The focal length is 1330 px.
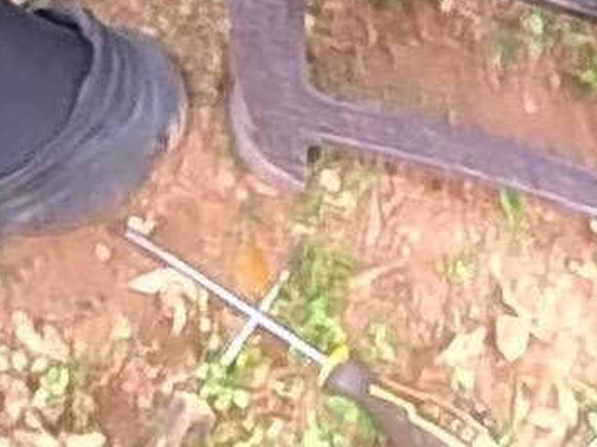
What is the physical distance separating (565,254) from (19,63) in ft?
0.999

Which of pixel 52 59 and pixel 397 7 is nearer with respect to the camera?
pixel 52 59

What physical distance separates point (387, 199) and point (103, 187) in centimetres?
15.7

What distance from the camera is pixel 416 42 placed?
2.563 feet

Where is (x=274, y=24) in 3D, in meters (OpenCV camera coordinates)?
(-0.011, -0.092, 0.619)

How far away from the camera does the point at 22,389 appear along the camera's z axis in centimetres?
72.0

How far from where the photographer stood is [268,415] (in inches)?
27.58

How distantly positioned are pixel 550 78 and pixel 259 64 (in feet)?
0.621

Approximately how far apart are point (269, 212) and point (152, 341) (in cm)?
9.6

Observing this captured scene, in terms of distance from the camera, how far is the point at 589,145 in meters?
0.743

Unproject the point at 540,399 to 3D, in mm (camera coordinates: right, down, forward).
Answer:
(127, 93, 693)

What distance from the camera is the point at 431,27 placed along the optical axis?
0.783 metres

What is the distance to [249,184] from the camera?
0.753m

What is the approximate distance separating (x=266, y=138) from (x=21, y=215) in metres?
0.140

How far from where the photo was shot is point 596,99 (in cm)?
74.9

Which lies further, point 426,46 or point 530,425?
point 426,46

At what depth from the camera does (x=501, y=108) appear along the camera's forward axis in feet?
2.490

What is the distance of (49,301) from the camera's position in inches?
29.29

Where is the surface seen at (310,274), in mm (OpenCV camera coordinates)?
(6, 28, 717)

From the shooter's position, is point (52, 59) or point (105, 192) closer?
point (52, 59)

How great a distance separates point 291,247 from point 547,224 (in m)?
0.142
